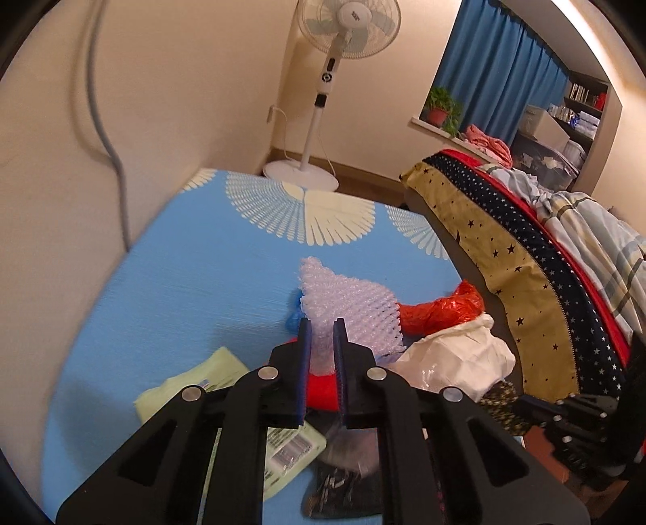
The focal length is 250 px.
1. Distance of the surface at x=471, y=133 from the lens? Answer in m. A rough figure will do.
about 1.5 meters
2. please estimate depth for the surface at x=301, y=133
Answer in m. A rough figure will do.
about 1.3 meters
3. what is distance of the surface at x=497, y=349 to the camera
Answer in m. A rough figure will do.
about 0.2 meters
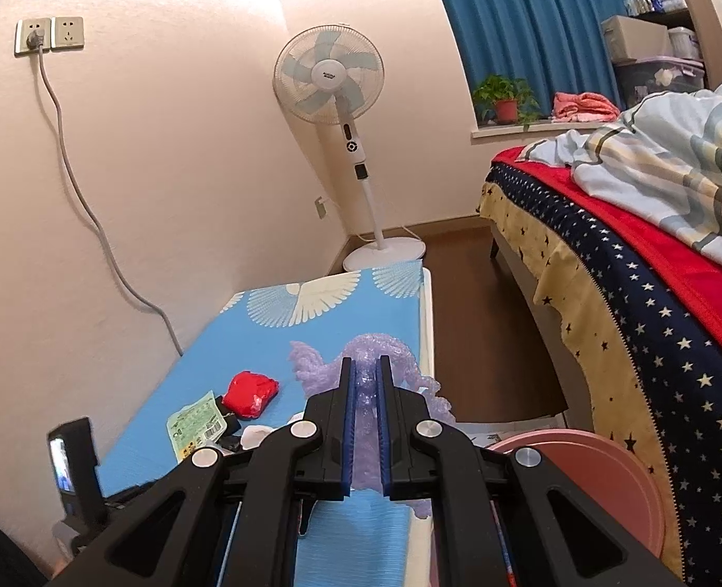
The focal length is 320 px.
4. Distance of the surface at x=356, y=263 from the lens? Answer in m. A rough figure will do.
about 1.5 meters
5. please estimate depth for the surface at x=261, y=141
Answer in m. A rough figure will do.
about 1.0 meters
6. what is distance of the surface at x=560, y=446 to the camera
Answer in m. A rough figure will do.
about 0.3 meters
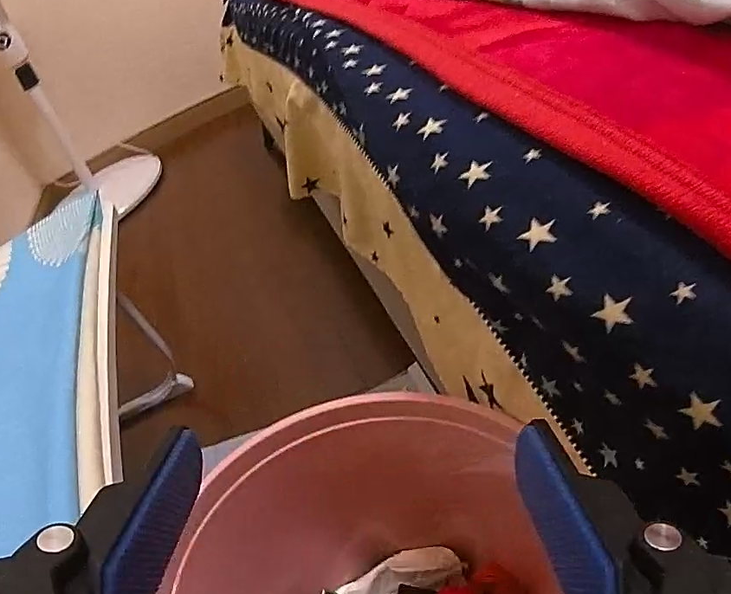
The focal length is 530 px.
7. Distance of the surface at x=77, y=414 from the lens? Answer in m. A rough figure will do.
about 0.3 meters
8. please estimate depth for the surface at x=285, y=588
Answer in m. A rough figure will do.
about 0.3 meters
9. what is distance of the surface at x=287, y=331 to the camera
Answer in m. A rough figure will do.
about 0.8 meters
